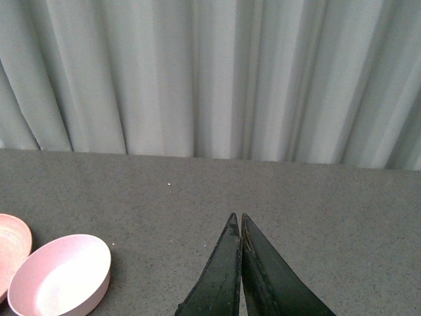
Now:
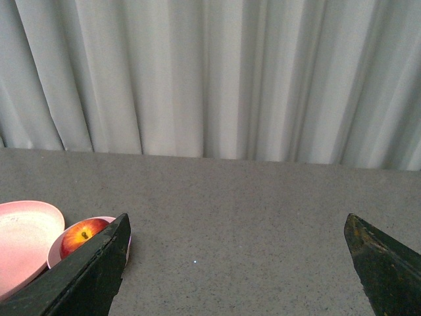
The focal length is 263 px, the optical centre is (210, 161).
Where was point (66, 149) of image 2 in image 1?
[41, 148]
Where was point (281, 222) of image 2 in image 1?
[280, 234]
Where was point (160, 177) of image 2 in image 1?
[145, 181]
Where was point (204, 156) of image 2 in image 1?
[195, 155]
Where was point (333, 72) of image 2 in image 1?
[337, 64]
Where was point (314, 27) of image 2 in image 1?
[317, 13]
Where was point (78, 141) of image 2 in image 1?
[55, 140]
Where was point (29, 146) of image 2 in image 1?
[1, 146]
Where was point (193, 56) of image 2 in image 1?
[181, 44]
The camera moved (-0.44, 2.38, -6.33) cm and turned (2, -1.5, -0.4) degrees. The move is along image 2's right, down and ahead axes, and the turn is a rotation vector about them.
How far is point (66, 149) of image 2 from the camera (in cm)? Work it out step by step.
In image 1: (41, 148)
Lens distortion: small
With the camera's turn undone = (41, 148) rotated by (-2, 1.5, 0.4) degrees = (51, 156)
Shift in x = 51 - 66 = -15 px
Pixels from centre = 51 - 210 = -159 px
Depth = (focal length * move right - pixels from centre * move ahead) / shift = (263 * (-0.44) - (-159) * (-6.33)) / (-15) = (-115.72 - 1006.47) / (-15) = -1122.19 / (-15) = 74.8 cm
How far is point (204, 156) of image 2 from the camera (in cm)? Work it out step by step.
In image 1: (195, 155)
Lens distortion: small
With the camera's turn undone = (195, 155) rotated by (-2, 1.5, 0.4) degrees = (202, 164)
Shift in y = 164 - 156 = 8 px, too small to triangulate
Depth by eye ~ 76.9 cm
